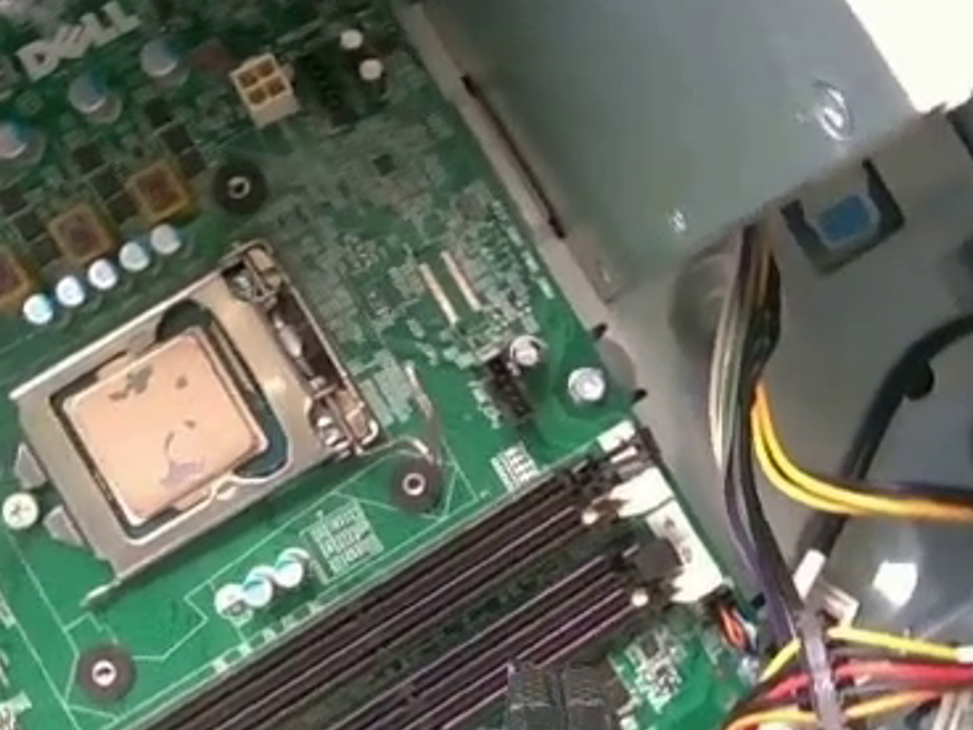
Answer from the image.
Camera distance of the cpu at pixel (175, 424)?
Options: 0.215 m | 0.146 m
0.215 m
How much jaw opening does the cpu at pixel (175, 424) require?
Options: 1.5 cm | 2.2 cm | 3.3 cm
3.3 cm
